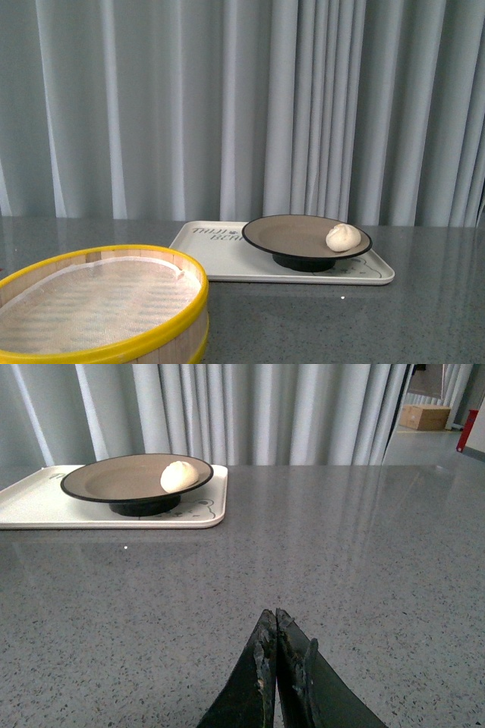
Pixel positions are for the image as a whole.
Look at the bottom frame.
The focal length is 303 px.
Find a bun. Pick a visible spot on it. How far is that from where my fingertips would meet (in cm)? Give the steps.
Where the fingertips would meet: at (266, 617), depth ≈ 10.0 cm
Bun: at (179, 477), depth ≈ 45.1 cm
Forward = object depth - fingertip depth = 45.1 - 10.0 = 35.1 cm
Right of the fingertips ≈ -10.2 cm
Down from the fingertips ≈ -13.1 cm
Distance = √(forward² + right² + down²) = √(35.1² + (-10.2)² + (-13.1)²) = 38.8 cm
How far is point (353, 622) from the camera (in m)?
0.273
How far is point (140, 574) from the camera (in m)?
0.331
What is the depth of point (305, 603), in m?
0.294
